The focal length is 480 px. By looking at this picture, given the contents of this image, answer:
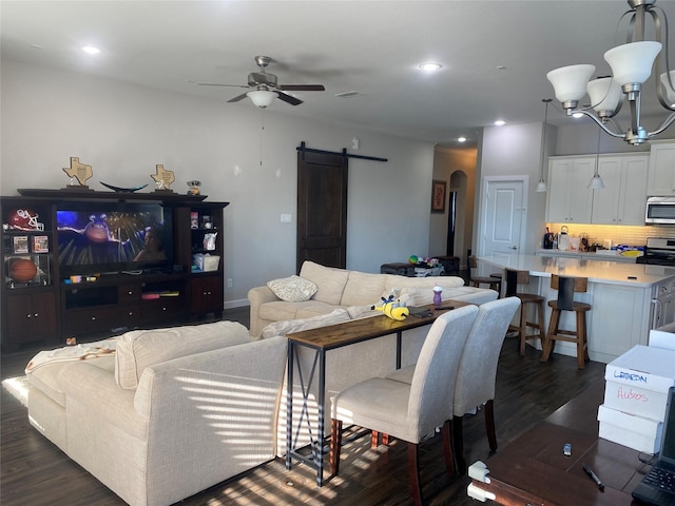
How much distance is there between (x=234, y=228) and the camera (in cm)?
684

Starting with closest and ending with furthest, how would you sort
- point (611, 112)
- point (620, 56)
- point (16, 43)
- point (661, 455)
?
point (661, 455)
point (620, 56)
point (611, 112)
point (16, 43)

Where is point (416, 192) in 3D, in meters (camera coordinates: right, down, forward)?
(1.64, -1.26, 9.92)

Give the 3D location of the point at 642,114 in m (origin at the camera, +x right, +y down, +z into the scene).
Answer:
(4.39, -1.99, 6.85)

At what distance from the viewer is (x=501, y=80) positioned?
5.21 m

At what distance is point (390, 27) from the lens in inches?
149

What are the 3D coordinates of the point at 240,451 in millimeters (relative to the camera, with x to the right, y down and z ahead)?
(-523, 1078, 2582)

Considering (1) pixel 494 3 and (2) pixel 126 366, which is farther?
(1) pixel 494 3

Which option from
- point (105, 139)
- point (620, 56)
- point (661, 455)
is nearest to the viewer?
point (661, 455)

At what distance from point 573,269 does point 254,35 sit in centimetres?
401

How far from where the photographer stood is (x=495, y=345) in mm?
2814

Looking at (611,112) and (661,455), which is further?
(611,112)

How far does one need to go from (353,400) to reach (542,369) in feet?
9.20

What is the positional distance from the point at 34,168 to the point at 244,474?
421 centimetres

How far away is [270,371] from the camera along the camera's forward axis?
102 inches

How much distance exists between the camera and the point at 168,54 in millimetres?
4574

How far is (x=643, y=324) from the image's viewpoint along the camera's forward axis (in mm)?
4473

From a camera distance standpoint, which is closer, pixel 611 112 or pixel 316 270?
pixel 611 112

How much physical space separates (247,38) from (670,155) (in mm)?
6043

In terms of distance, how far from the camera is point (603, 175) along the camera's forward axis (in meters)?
7.38

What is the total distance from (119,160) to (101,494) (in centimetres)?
423

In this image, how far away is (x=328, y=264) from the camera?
326 inches

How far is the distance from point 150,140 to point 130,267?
1.60 m
